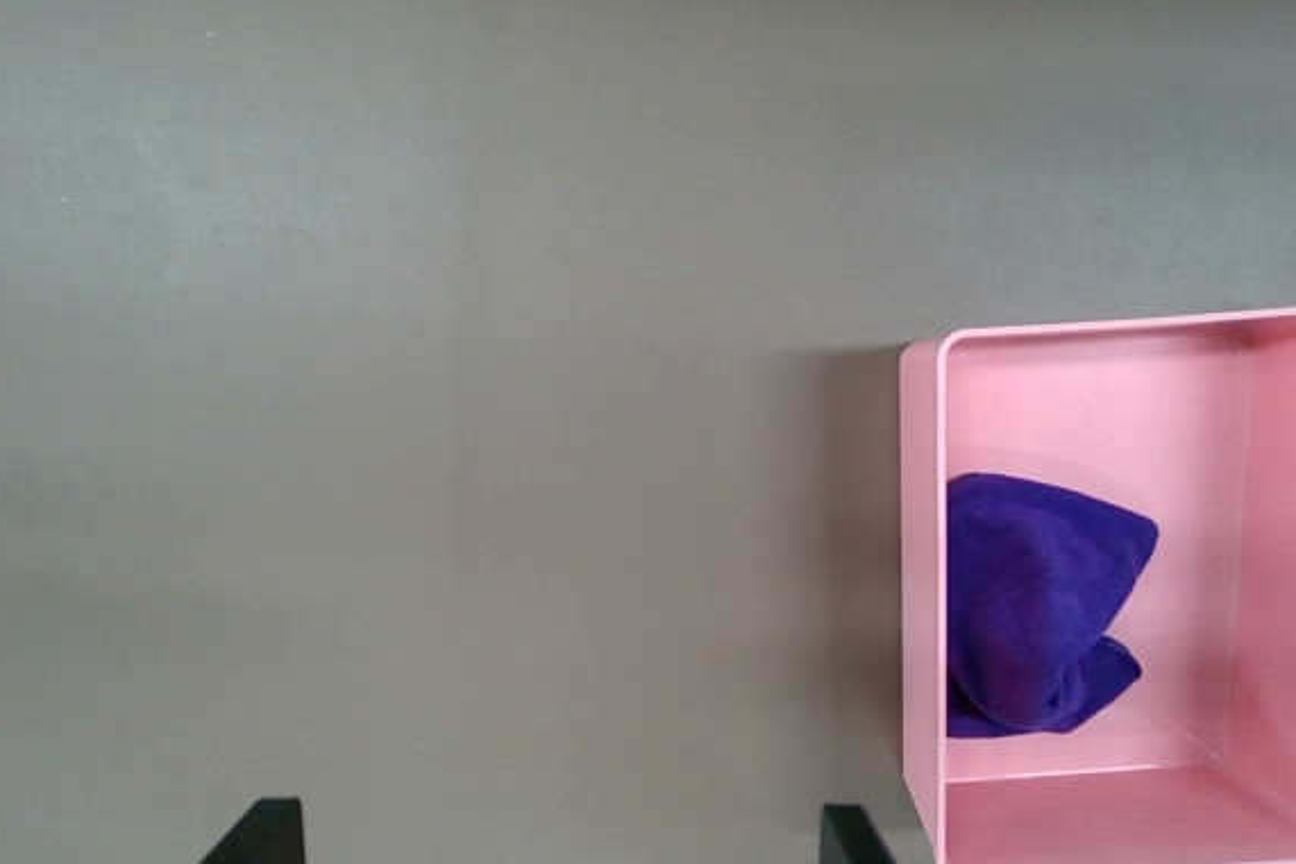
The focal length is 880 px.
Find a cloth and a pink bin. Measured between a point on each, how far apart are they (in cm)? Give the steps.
Cloth: pixel (1045, 558), depth ~ 52.1 cm
Pink bin: pixel (1206, 422), depth ~ 55.4 cm
Offset across the image ~ 14.6 cm
Depth offset = 55.4 - 52.1 = 3.3 cm
Total distance = sqrt(offset across the image**2 + depth offset**2) = sqrt(14.6**2 + 3.3**2) = 15.0 cm
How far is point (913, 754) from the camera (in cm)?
57.0
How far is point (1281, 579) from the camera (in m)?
0.539
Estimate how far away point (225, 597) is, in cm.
58.1
